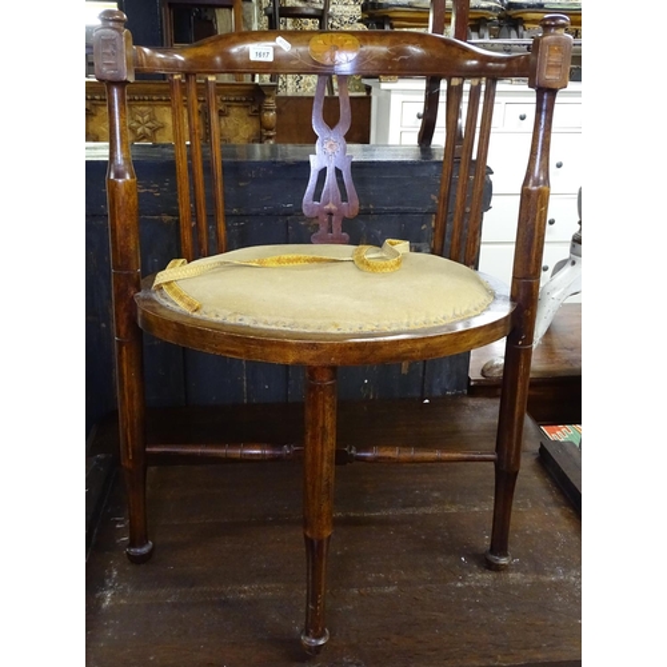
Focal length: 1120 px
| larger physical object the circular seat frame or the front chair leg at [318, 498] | the circular seat frame |
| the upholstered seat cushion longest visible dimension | 0.4 metres |
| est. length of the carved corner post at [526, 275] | 0.7 metres |
